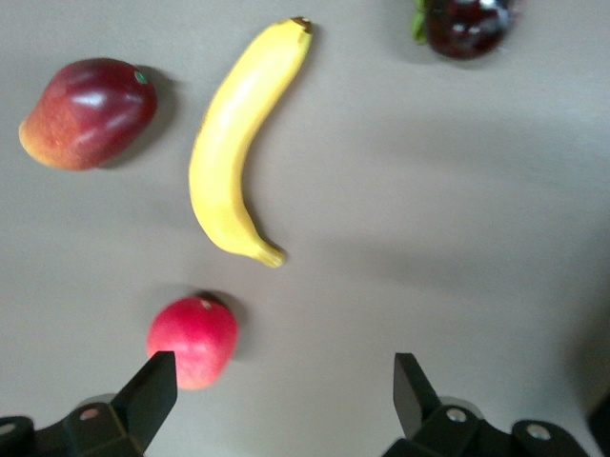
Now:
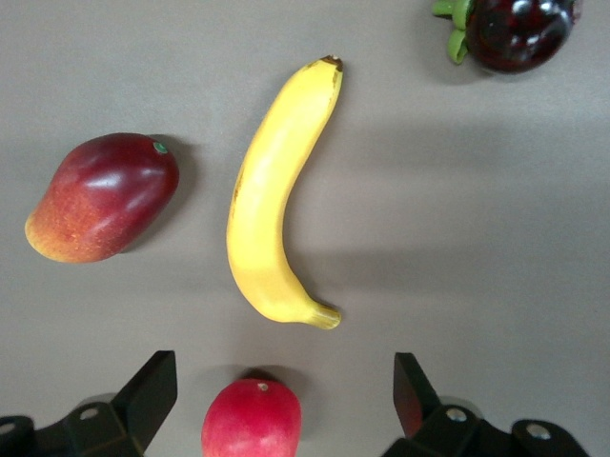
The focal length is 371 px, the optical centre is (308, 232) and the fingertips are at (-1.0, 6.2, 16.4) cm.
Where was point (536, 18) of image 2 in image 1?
[474, 11]
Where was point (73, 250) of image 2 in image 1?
[57, 157]
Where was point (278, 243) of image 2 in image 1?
[234, 182]
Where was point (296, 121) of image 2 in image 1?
[260, 72]
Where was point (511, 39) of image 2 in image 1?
[453, 27]
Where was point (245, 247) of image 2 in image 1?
[203, 179]
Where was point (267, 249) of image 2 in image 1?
[223, 186]
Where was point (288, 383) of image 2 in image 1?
[231, 307]
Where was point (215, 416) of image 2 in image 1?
[160, 321]
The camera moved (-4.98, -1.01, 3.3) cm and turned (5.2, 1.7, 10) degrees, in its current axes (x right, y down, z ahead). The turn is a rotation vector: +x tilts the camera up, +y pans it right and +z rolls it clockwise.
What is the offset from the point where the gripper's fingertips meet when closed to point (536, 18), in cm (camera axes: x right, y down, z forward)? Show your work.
In image 1: (474, 11)
Lens distortion: small
With the camera's turn undone = (474, 11) rotated by (-5.2, -1.7, -10) degrees = (418, 34)
Disparity in x = 418 - 536 = -118 px
Pixels from centre = 418 - 308 = 110 px
Depth = (focal length · move right - pixels from centre · move ahead) / disparity = (371 · (-4.98) - 110 · 3.3) / (-118) = (-1847.58 - 363) / (-118) = -2210.58 / (-118) = 18.7 cm
Right of the camera ≈ 11.6 cm
Down from the camera ≈ -10.9 cm
Offset = (right, down, depth) - fingertips = (11.6, -10.9, 18.7) - (-1.0, 6.2, 16.4) = (12.6, -17.1, 2.3) cm
If I closed now, would that point be between the fingertips? no
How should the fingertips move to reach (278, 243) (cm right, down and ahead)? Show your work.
In image 1: (234, 182)
Lens distortion: small
With the camera's turn undone = (234, 182) rotated by (-5.2, -1.7, -10) degrees = (218, 230)
Disparity in x = 218 - 278 = -60 px
Pixels from centre = 218 - 308 = -90 px
Depth = (focal length · move right - pixels from centre · move ahead) / disparity = (371 · (-4.98) - (-90) · 3.3) / (-60) = (-1847.58 - (-297)) / (-60) = -1550.58 / (-60) = 25.8 cm
Right of the camera = (x - centre x) · depth / focal length = (278 - 308) · 25.8 / 371 = -2.1 cm
Down from the camera = (y - centre y) · depth / focal length = (243 - 232) · 25.8 / 371 = 0.8 cm
Offset = (right, down, depth) - fingertips = (-2.1, 0.8, 25.8) - (-1.0, 6.2, 16.4) = (-1.1, -5.4, 9.4) cm
If I closed now, would that point be between the fingertips? no
